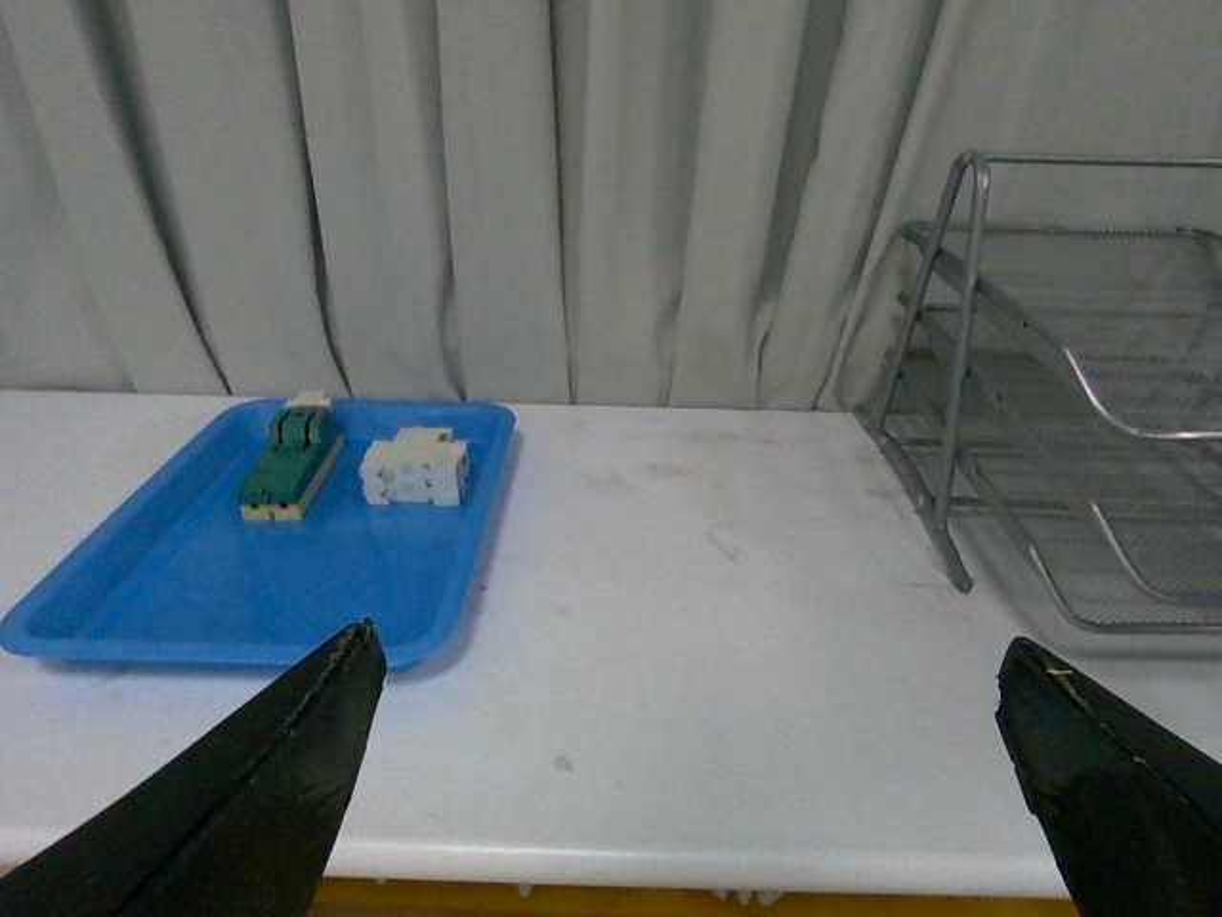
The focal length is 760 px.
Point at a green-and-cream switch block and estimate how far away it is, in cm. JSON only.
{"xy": [293, 465], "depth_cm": 60.4}
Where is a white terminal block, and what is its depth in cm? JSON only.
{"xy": [417, 469], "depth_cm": 59.2}
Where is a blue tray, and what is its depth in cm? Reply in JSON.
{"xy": [172, 593], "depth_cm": 51.2}
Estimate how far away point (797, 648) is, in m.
0.478
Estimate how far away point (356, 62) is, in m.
0.583
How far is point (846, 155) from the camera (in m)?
0.611
